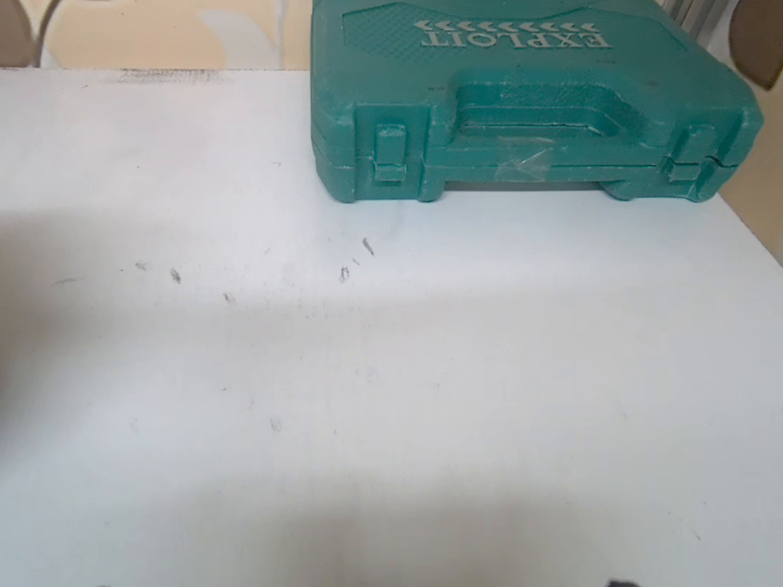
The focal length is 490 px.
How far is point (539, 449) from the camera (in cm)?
19.4
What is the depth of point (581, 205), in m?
0.292
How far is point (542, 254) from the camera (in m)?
0.265
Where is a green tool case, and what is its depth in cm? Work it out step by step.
Position in the image: (511, 83)
Edge pixels: (311, 88), (749, 88)
Size in the image = 749 − 311 = 438 px
Physical size ≈ 24.3 cm
Depth = focal length × physical size / size in the image = 490 × 24.3 / 438 = 27.2 cm
